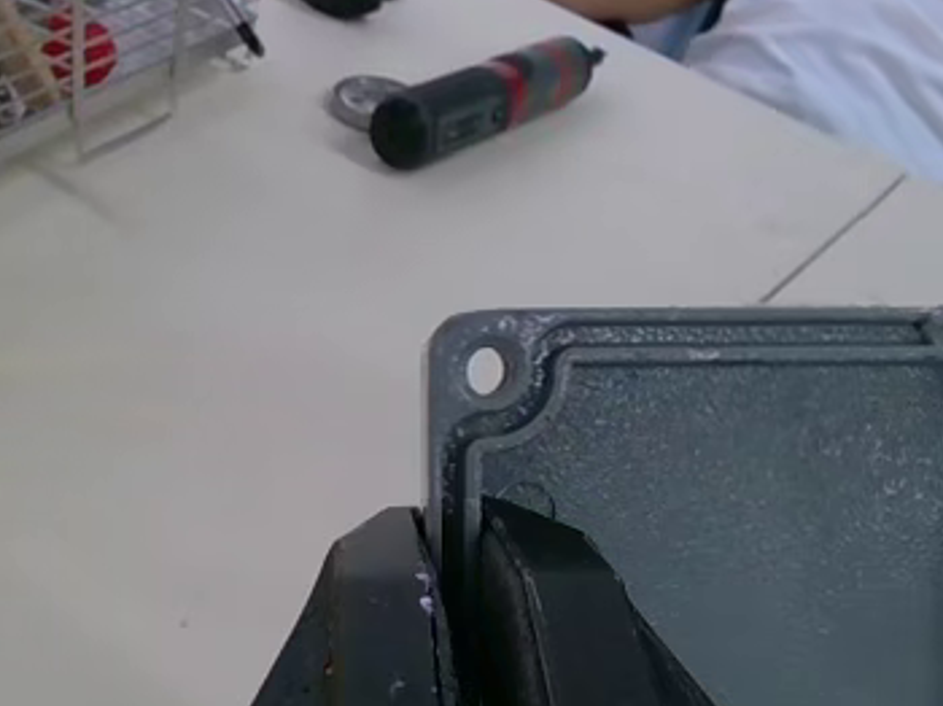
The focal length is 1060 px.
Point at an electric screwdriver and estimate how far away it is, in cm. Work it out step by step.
Position in the image: (480, 103)
Edge pixels: (475, 66), (502, 130)
Apparent span = √((502 − 475)² + (130 − 66)²) = 69 px
Actual span ≈ 3.3 cm
Distance from the camera = focal length × actual span / apparent span = 1060 × 3.3 / 69 = 50.7 cm
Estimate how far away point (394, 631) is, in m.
0.073
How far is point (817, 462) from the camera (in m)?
0.103
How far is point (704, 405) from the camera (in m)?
0.102
